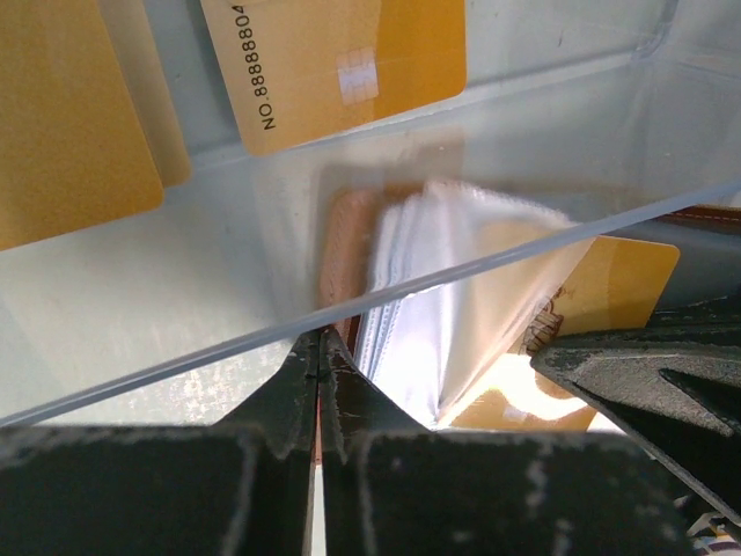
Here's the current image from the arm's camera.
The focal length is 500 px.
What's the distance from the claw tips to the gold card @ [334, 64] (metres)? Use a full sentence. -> The distance separating the gold card @ [334, 64] from the fingertips is 0.079 m.
